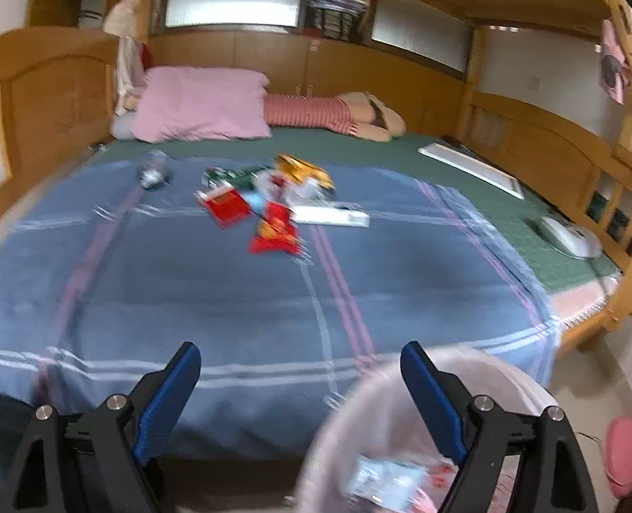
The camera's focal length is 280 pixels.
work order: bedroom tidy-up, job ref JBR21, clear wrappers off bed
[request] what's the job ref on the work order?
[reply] JBR21
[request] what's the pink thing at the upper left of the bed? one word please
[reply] pillow
[request] how far away is the point at (398, 320) from the camera in this shot
I need it in centimetres.
[reply] 32.1
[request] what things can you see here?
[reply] a bed with a blue blanket, a pink pillow, a striped stuffed toy or doll, some shiny wrappers, a white device with a cord, a lined trash bin and two gripper fingers.
[request] Could you tell me how far apart the point at (214, 306) and the lined trash basket at (385, 471) really are in centimetres?
[reply] 26.9
[request] Can you tell how far the blue blanket at (228, 306) is from the camera in centimetres?
[reply] 29.9
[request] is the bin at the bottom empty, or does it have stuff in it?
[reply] has some trash in it
